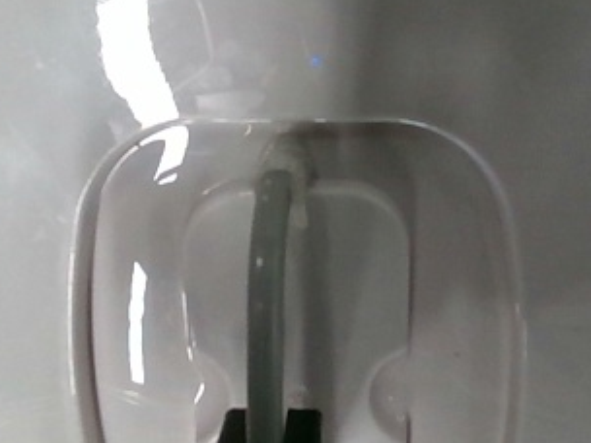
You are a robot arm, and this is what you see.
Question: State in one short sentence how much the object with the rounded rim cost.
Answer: I can't tell its price from the photo.

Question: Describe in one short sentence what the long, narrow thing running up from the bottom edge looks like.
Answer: It is a smooth, slightly curved grey bar or tube.

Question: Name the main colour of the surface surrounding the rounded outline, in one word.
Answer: Grey

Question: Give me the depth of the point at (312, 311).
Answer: The depth is 20.5 centimetres.

